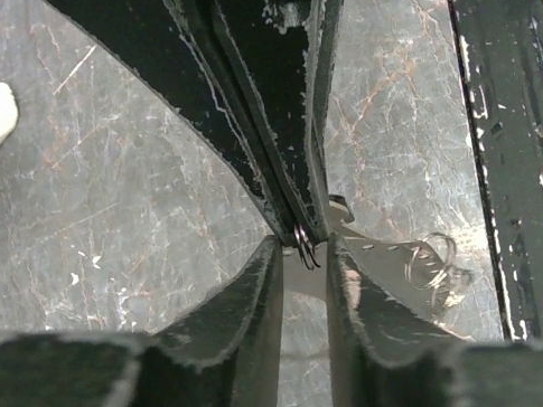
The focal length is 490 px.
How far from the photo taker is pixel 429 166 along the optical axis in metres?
0.376

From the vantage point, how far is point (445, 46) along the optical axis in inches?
15.96

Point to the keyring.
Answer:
(305, 246)

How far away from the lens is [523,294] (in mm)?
326

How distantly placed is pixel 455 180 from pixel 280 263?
278 millimetres

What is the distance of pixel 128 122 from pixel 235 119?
0.409m

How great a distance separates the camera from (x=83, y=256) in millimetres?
449

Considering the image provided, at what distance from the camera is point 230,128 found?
0.104 metres

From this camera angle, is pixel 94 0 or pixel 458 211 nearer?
pixel 94 0

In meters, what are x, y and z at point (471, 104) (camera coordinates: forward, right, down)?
(0.381, 0.164, -0.081)

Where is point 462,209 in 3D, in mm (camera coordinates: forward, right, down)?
(357, 146, 5)

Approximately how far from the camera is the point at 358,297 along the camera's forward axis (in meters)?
0.094

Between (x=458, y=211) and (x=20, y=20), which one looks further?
(x=20, y=20)

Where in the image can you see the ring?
[433, 265]

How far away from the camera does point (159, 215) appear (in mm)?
438

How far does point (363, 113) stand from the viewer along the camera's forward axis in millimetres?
409

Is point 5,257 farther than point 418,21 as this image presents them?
Yes

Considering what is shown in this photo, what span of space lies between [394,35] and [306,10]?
0.379 meters

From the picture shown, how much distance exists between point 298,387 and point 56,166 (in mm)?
318
